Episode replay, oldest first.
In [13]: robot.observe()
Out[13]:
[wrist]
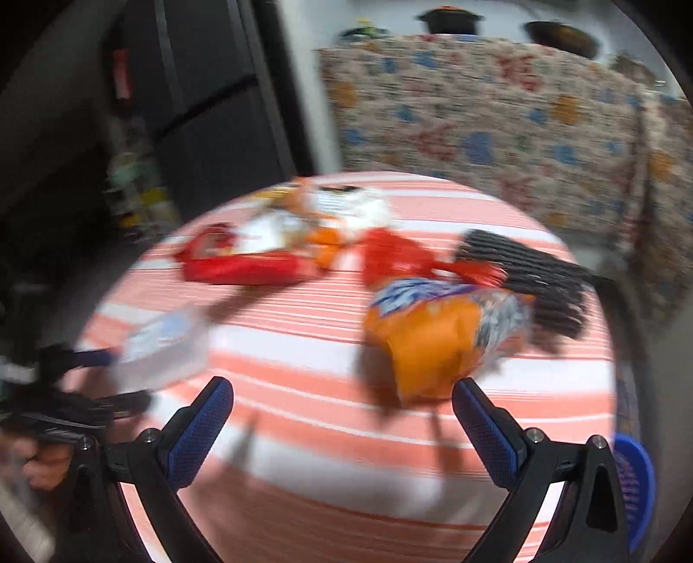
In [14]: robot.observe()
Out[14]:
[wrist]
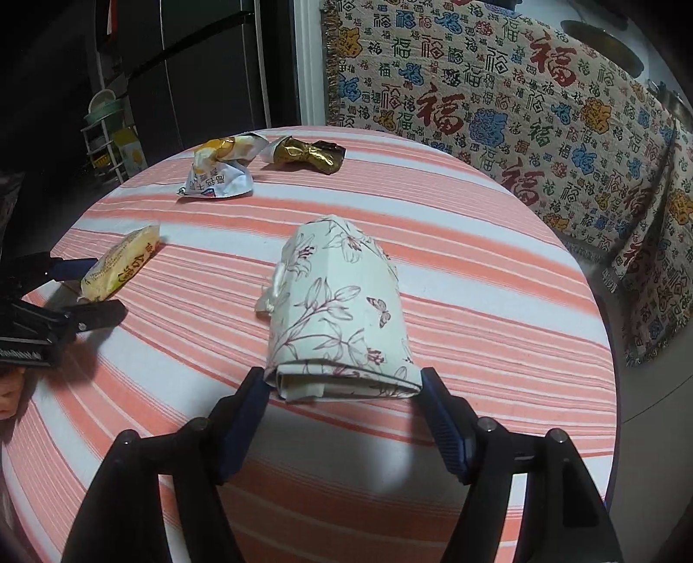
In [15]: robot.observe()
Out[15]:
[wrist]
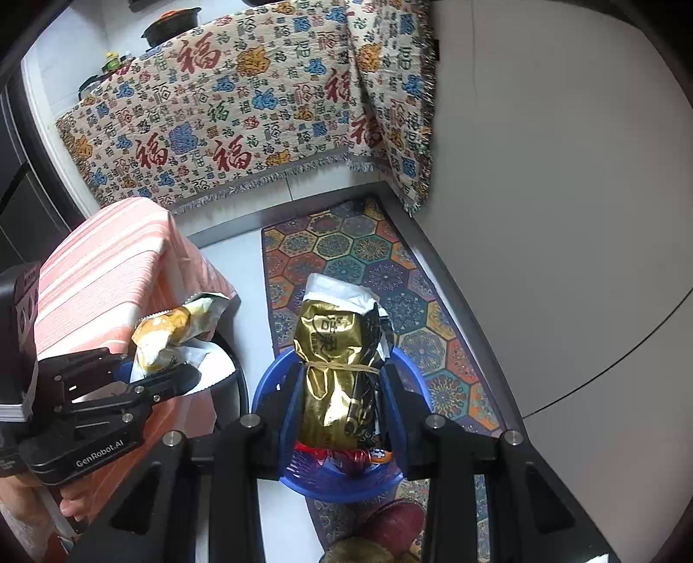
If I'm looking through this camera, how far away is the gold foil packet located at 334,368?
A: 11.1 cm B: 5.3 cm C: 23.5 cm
A
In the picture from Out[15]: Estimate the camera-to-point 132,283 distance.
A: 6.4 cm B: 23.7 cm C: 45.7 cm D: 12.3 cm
B
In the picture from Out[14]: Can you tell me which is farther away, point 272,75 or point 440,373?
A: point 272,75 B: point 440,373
A
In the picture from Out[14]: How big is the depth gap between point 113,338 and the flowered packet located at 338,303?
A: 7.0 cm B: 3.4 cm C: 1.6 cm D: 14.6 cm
B
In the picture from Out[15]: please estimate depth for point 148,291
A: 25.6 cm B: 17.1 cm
A
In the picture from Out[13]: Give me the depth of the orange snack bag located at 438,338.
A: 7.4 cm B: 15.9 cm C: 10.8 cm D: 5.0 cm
C
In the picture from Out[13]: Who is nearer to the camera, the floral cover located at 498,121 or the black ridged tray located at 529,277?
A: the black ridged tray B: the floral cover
A
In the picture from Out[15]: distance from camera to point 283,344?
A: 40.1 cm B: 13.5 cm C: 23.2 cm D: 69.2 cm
D
